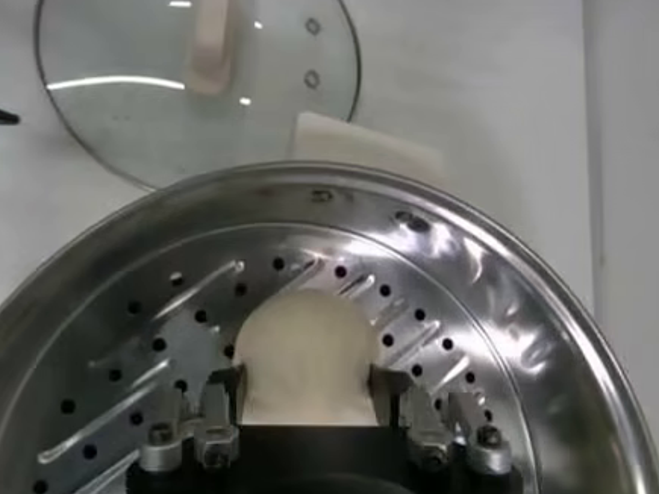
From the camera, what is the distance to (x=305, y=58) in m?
0.46

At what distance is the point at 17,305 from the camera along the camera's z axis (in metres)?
0.22

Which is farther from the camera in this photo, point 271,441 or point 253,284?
point 253,284

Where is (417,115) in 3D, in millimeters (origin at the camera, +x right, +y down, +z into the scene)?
(82, -124, 485)

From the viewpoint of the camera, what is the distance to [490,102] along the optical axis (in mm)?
516

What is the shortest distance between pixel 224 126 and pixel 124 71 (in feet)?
0.31

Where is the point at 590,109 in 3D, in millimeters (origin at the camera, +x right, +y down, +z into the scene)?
(275, -145, 557)

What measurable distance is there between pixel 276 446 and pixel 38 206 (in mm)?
306

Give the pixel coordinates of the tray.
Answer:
(129, 391)

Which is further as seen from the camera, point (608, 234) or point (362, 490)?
point (608, 234)

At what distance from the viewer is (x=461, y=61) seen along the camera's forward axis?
0.52 m

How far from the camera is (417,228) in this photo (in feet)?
0.90

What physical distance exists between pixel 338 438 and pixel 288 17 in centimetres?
40.8

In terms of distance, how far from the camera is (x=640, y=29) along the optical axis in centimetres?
51.8

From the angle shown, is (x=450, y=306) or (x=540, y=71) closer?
(x=450, y=306)

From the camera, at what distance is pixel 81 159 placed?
377 millimetres

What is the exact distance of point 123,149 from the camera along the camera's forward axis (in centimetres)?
38.9

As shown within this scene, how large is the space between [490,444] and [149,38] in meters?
0.41
